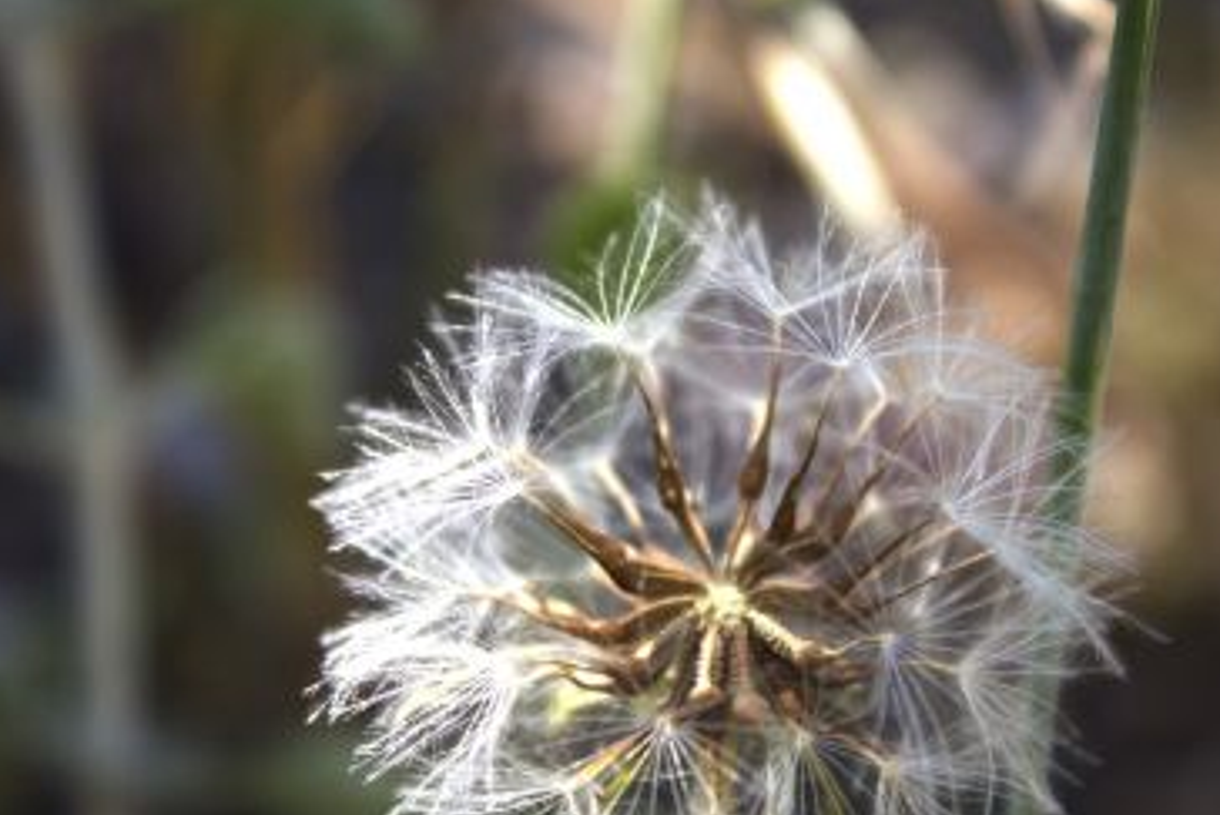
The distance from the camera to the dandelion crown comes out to 23.7 centimetres.
